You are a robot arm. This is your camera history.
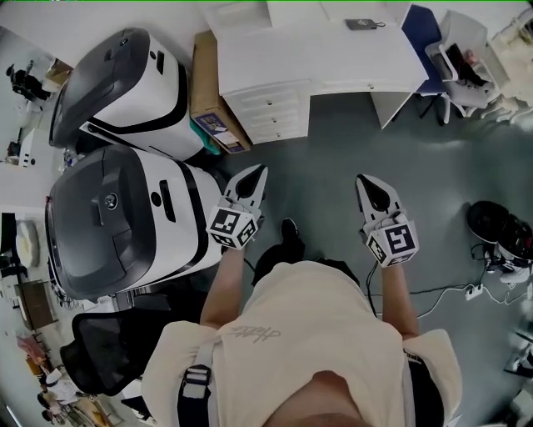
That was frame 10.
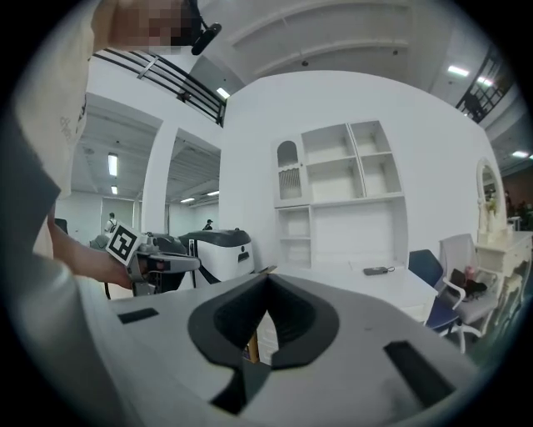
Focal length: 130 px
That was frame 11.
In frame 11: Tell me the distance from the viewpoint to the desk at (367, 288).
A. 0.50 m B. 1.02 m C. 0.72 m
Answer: A
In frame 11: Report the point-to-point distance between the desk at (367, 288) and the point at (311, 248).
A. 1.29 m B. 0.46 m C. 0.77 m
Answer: B
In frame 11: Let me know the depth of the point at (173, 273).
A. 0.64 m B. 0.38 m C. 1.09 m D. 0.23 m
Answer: D
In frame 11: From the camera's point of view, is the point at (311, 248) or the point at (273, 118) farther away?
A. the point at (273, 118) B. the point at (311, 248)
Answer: A
